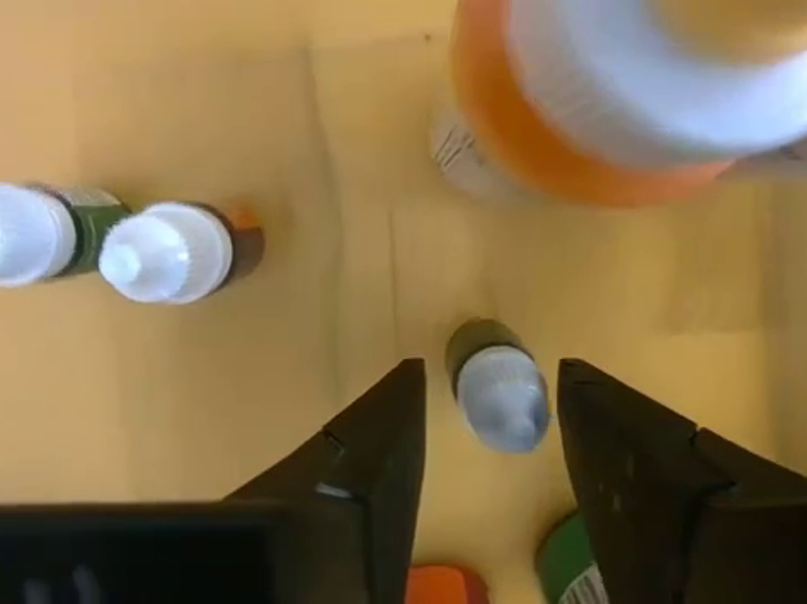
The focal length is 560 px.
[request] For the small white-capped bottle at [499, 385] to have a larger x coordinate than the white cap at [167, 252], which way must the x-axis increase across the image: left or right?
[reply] right
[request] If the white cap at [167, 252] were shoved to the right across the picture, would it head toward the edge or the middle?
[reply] the middle
